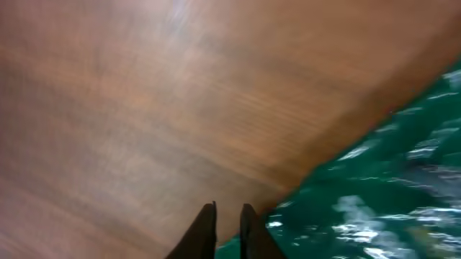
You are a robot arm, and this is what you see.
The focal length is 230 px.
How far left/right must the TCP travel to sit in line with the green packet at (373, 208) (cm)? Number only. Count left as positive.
-6.1

